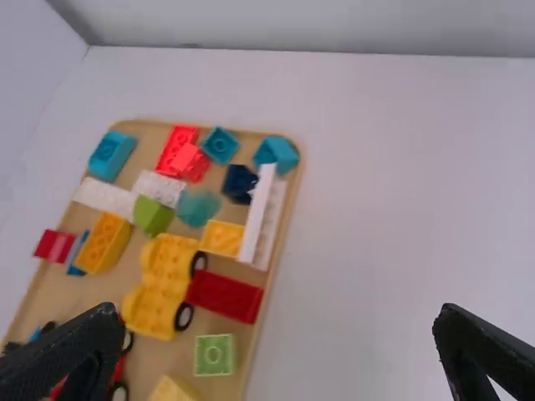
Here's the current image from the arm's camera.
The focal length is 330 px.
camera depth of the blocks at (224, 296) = 29.2 cm.
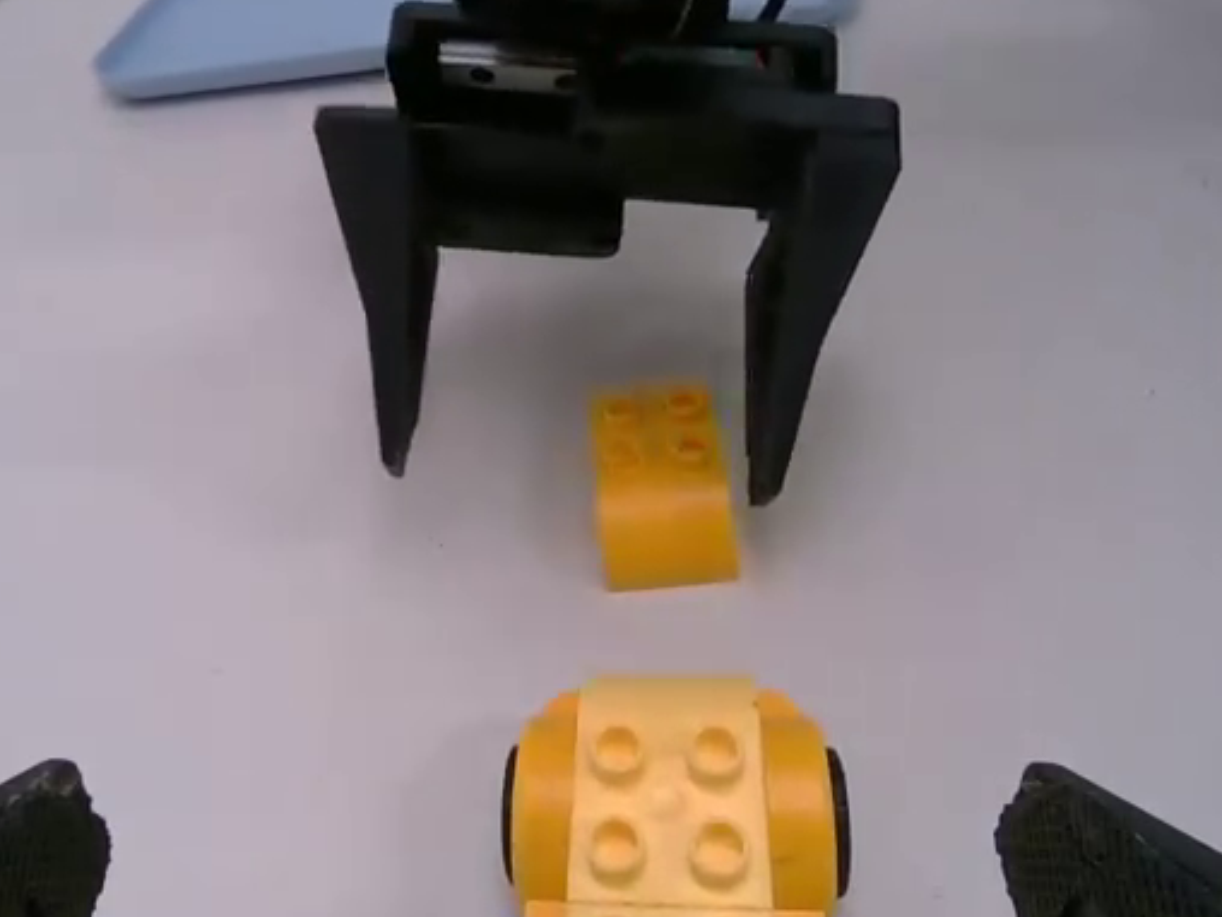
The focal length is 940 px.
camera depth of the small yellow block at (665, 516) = 22.0 cm.
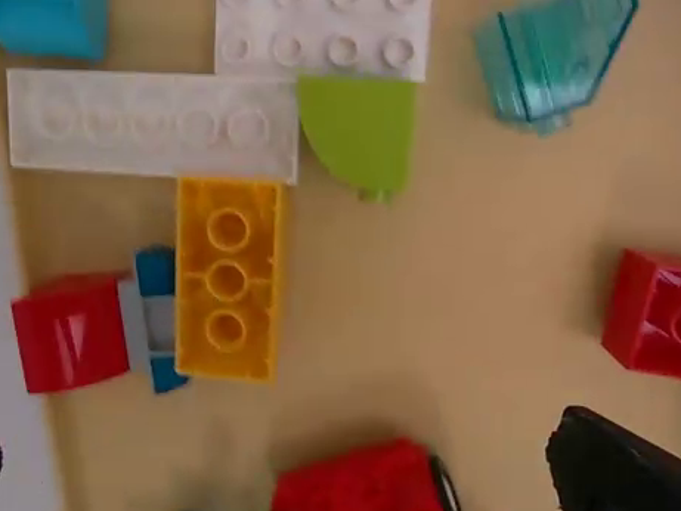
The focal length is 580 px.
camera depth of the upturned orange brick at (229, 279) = 18.5 cm.
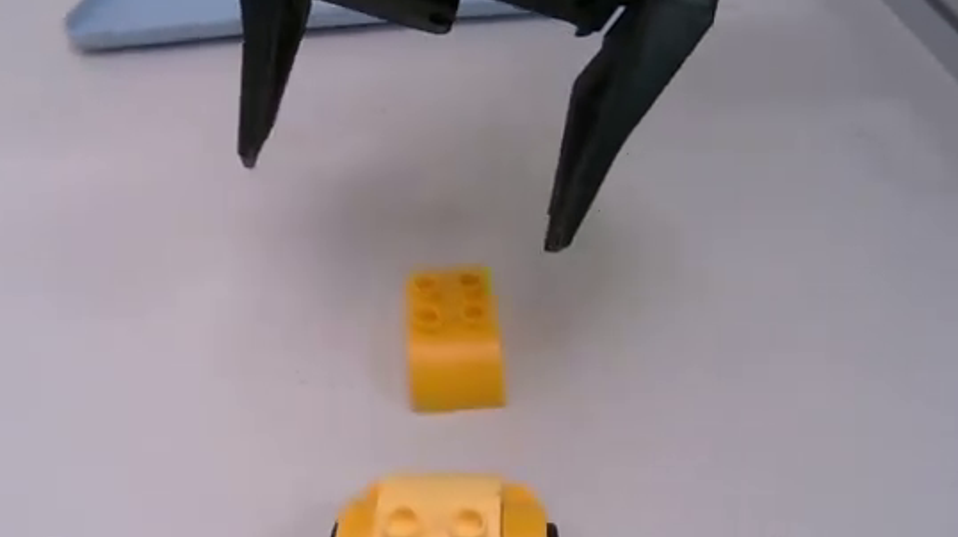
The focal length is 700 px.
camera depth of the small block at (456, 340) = 23.5 cm.
